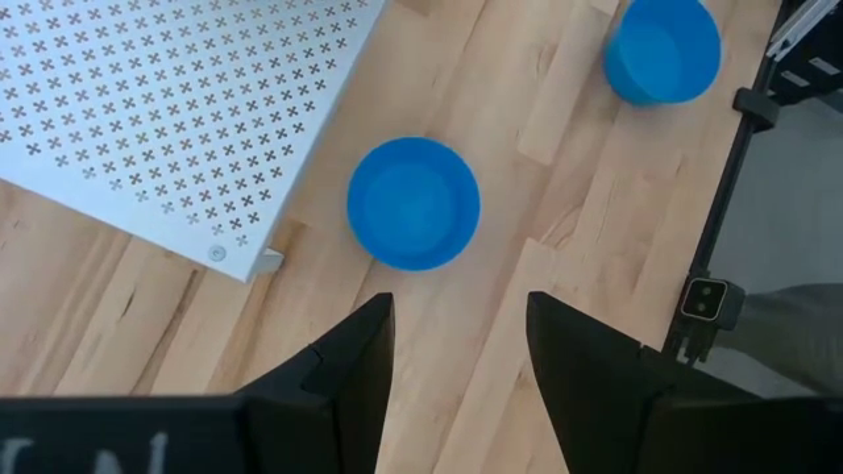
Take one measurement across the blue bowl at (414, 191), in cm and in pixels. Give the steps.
Real span ≈ 12.1 cm
Edges: (414, 138), (414, 270)
Span in pixels = 270 − 138 = 132 px
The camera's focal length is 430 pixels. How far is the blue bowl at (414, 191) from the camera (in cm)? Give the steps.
Depth = focal length × real span ÷ span in pixels = 430 × 12.1 ÷ 132 = 39.4 cm
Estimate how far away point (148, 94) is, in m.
0.26
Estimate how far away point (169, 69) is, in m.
0.26
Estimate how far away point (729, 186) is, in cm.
49.7
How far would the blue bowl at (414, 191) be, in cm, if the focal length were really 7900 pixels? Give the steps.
Depth = focal length × real span ÷ span in pixels = 7900 × 12.1 ÷ 132 = 724.2 cm
